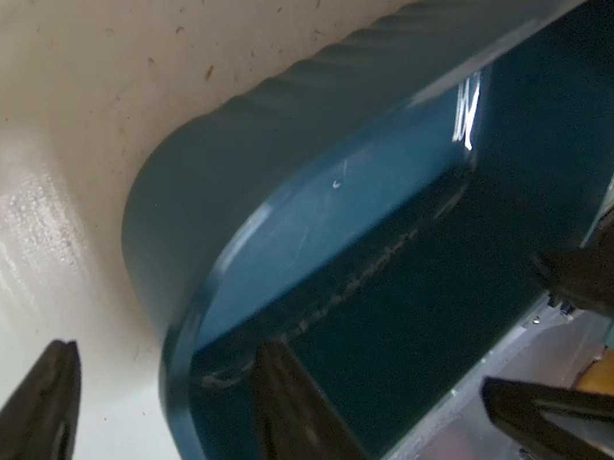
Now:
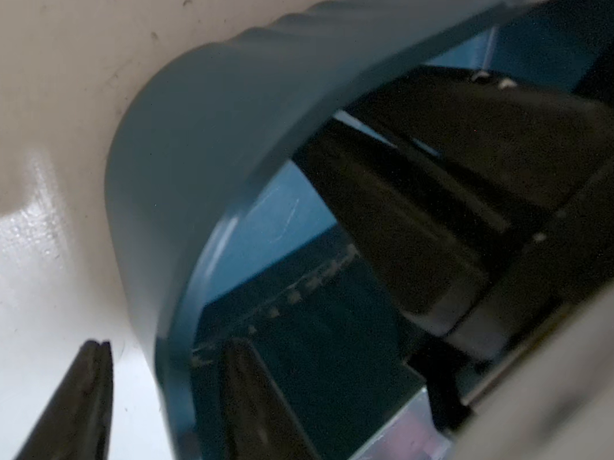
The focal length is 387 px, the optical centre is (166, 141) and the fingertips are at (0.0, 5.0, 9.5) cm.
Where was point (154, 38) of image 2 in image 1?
[151, 63]
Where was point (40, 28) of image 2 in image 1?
[48, 60]
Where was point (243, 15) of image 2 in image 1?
[233, 37]
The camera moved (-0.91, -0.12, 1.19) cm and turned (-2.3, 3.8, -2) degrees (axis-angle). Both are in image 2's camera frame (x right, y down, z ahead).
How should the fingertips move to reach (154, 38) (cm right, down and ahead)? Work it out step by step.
Match in image 1: (151, 63)
Lens distortion: small
With the camera's turn undone = (151, 63) rotated by (2.3, -3.8, 2) degrees = (128, 45)
Disparity in x = 128 − 154 = -26 px
Pixels from centre = 128 − 166 = -38 px
Depth = (focal length × move right − pixels from centre × move ahead) / disparity = (387 × (-0.91) − (-38) × 1.19) / (-26) = (-352.17 − (-45.22)) / (-26) = -306.95 / (-26) = 11.8 cm
Right of the camera ≈ -0.4 cm
Down from the camera ≈ -2.9 cm
From the fingertips = (right, down, depth) − fingertips = (-0.4, -2.9, 11.8) − (0.0, 5.0, 9.5) = (-0.4, -7.9, 2.3) cm
If I closed now, would that point be between the fingertips? no
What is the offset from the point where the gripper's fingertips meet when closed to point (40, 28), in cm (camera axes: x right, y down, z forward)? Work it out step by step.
Match in image 1: (48, 60)
Lens distortion: small
With the camera's turn undone = (48, 60) rotated by (2.3, -3.8, 2) degrees = (21, 37)
Disparity in x = 21 − 40 = -19 px
Pixels from centre = 21 − 166 = -145 px
Depth = (focal length × move right − pixels from centre × move ahead) / disparity = (387 × (-0.91) − (-145) × 1.19) / (-19) = (-352.17 − (-172.55)) / (-19) = -179.62 / (-19) = 9.5 cm
Right of the camera ≈ -3.1 cm
Down from the camera ≈ -2.6 cm
From the fingertips = (right, down, depth) − fingertips = (-3.1, -2.6, 9.5) − (0.0, 5.0, 9.5) = (-3.1, -7.6, 0.0) cm
If I closed now, would that point be between the fingertips? no
